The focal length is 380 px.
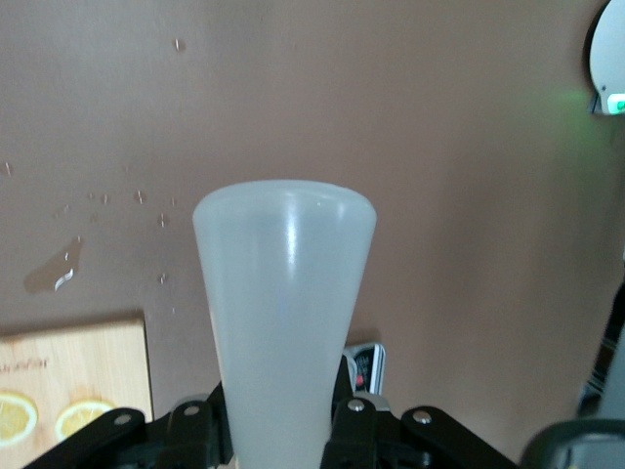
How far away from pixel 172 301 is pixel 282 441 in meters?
0.323

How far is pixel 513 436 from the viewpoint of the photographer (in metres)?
0.749

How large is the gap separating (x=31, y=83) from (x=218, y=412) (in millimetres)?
331

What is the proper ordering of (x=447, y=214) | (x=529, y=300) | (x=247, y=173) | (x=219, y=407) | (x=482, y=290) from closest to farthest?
1. (x=219, y=407)
2. (x=247, y=173)
3. (x=447, y=214)
4. (x=482, y=290)
5. (x=529, y=300)

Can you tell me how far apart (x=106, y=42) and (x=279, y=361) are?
33.0 cm

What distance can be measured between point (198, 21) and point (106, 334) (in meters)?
0.314

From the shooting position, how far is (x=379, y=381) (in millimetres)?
533

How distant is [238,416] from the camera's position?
0.412 ft

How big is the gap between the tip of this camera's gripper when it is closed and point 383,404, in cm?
4.6

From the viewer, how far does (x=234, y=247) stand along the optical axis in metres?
0.125

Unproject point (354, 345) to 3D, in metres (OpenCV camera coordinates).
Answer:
(0.053, 0.148, 0.511)

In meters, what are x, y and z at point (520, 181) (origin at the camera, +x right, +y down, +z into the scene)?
(0.298, -0.080, 0.546)

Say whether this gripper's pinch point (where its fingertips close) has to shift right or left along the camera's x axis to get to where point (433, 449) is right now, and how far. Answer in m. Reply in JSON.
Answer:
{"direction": "right", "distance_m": 0.041}

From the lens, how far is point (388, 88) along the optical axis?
1.398ft

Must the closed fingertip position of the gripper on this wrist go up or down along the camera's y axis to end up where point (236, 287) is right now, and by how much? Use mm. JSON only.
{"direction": "up", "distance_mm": 43}

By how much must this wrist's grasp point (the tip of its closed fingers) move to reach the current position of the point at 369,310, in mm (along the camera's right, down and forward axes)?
(85, 41, 349)

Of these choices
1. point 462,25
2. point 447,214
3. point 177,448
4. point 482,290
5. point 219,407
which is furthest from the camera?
point 482,290

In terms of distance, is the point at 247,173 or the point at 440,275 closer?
the point at 247,173

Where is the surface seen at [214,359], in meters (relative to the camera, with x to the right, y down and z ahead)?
(-0.120, 0.147, 0.449)

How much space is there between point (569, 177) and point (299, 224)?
2.027ft

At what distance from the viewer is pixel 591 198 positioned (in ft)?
2.026

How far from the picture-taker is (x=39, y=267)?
1.152 ft

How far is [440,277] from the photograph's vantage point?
544 mm

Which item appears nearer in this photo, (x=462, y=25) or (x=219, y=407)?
(x=219, y=407)

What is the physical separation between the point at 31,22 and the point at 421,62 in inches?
14.69

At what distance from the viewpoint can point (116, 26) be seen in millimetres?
318
